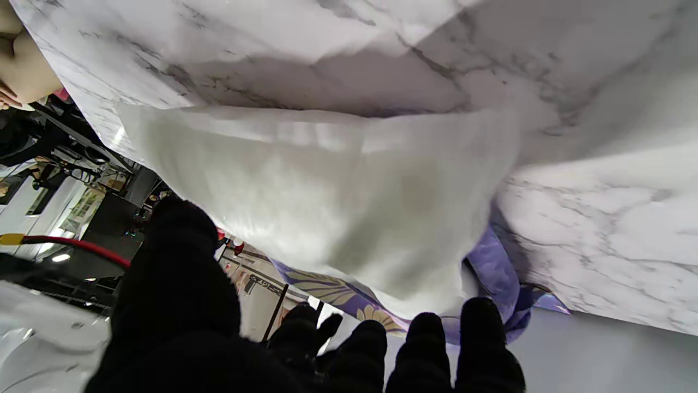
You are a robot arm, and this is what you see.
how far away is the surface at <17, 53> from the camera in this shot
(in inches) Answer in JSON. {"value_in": 29.2}
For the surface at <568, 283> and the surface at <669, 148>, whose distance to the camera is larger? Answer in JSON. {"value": "surface at <568, 283>"}
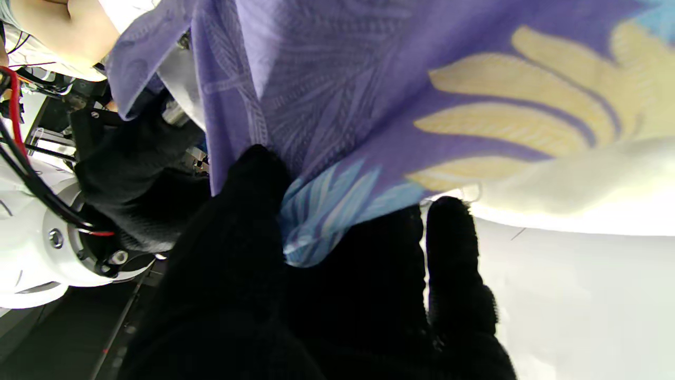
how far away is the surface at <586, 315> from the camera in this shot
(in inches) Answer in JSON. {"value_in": 15.4}
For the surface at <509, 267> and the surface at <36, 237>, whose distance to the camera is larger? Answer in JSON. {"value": "surface at <509, 267>"}
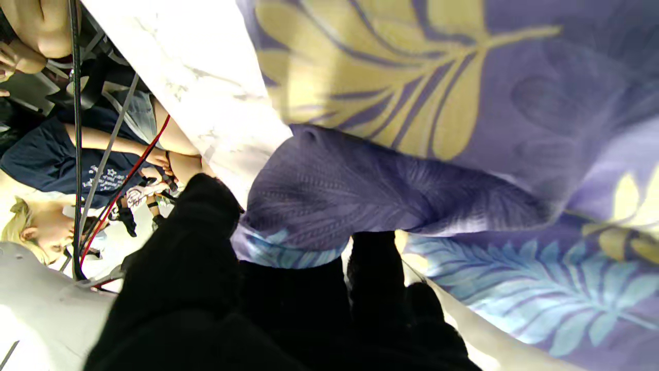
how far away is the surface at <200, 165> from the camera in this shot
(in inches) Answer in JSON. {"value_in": 40.9}
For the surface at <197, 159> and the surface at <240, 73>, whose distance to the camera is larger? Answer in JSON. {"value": "surface at <197, 159>"}
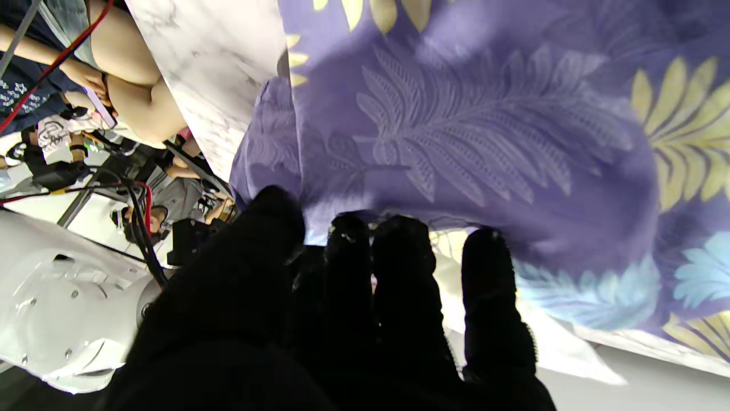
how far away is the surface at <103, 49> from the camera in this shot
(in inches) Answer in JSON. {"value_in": 31.9}
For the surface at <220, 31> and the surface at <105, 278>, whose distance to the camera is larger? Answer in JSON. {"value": "surface at <105, 278>"}
